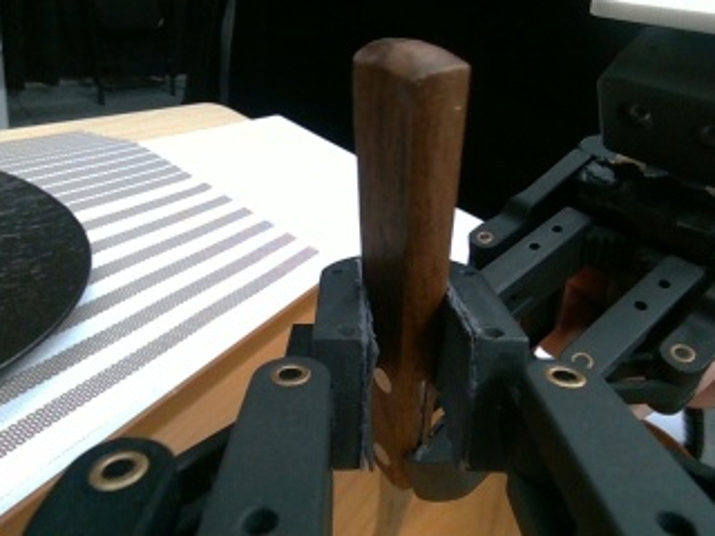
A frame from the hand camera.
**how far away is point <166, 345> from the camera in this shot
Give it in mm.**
266 millimeters

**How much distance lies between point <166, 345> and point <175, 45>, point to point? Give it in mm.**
2466 millimeters

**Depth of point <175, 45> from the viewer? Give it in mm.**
2325 millimeters

